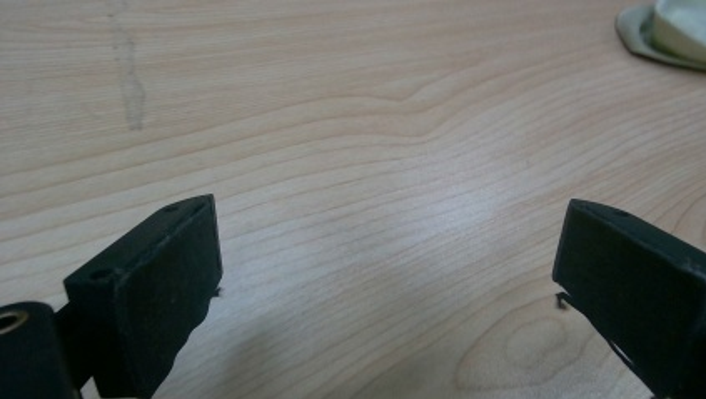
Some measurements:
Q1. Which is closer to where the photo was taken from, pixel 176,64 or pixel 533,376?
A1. Pixel 533,376

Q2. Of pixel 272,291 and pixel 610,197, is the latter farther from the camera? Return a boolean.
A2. True

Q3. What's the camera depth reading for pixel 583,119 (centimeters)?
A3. 18.5 centimetres

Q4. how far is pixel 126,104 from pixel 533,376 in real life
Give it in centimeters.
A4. 19.1 centimetres

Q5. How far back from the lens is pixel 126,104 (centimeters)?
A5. 16.1 centimetres

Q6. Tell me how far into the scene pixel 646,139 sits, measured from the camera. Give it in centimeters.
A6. 18.1 centimetres

